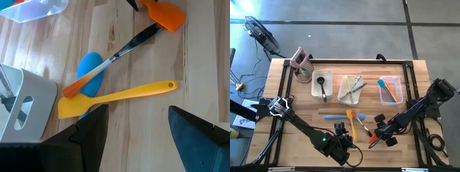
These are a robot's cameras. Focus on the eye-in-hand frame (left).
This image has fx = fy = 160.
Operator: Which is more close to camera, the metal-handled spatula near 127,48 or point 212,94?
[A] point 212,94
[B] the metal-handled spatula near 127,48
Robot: A
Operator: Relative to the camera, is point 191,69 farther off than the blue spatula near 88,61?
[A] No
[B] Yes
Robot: A
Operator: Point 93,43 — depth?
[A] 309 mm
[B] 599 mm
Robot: A
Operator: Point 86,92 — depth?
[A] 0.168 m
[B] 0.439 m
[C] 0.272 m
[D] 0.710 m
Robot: C
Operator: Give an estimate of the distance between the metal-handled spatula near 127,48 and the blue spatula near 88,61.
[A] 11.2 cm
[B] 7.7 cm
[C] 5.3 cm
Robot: B
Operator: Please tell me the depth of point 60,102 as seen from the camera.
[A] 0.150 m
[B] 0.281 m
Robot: B
